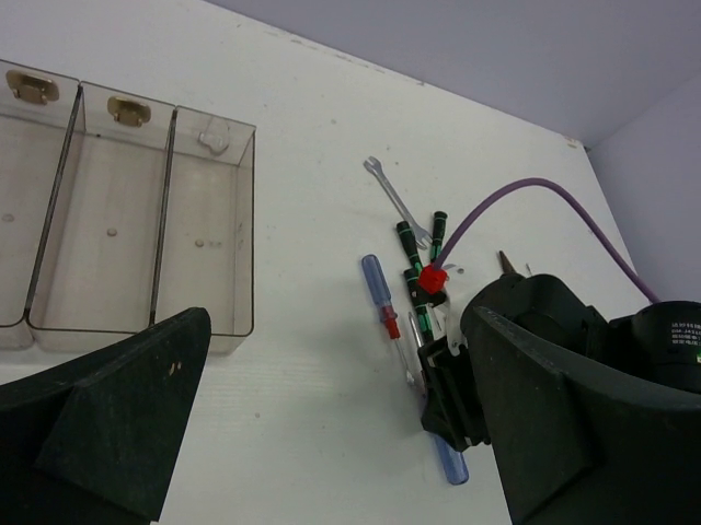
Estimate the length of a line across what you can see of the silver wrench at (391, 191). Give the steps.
Actual size ≈ 14.7 cm
Edges: (368, 157), (428, 246)
Apparent size = √((428 - 368)² + (246 - 157)²) = 107 px
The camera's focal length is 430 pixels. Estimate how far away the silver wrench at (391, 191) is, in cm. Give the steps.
Distance from the camera = focal length × actual size / apparent size = 430 × 14.7 / 107 = 59.1 cm
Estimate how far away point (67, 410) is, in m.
0.08
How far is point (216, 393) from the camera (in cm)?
37.4
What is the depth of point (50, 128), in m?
0.40
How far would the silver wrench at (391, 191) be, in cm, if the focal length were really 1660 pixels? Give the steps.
Distance from the camera = focal length × actual size / apparent size = 1660 × 14.7 / 107 = 228.1 cm
